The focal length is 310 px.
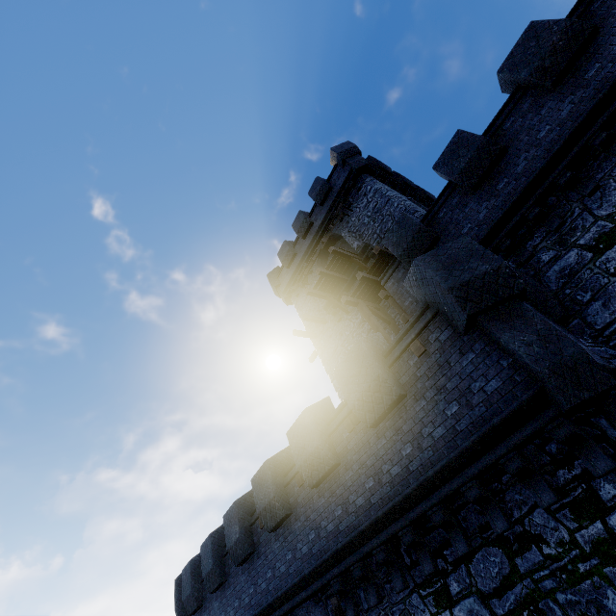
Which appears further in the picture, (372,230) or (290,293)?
(290,293)

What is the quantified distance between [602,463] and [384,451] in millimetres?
3969

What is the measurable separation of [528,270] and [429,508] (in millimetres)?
6648

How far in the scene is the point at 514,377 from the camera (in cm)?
544

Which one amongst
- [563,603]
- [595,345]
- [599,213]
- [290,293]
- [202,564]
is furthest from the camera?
[290,293]

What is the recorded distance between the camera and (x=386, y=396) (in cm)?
724

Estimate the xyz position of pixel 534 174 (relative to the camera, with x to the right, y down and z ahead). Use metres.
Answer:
(6.12, -3.60, 8.31)

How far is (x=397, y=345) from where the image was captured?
7.76 metres

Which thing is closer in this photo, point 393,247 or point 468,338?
point 468,338

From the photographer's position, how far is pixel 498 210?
29.6 ft

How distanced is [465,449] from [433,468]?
0.85m

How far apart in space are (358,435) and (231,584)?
9639mm

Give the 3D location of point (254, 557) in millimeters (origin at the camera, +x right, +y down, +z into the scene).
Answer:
(-1943, 9085, 11203)

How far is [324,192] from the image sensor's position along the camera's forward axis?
20.0m

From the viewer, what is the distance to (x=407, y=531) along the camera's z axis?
670 cm

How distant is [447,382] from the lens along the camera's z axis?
6.44 metres

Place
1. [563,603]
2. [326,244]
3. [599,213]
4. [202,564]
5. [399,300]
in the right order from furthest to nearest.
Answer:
[326,244] > [202,564] > [399,300] > [599,213] > [563,603]

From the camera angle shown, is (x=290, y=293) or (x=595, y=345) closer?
(x=595, y=345)

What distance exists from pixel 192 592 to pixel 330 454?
12033mm

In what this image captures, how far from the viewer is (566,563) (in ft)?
15.8

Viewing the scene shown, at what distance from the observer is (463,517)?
6.16m

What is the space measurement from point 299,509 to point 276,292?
53.4ft

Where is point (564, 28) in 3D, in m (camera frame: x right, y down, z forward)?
(6.63, -7.22, 7.96)
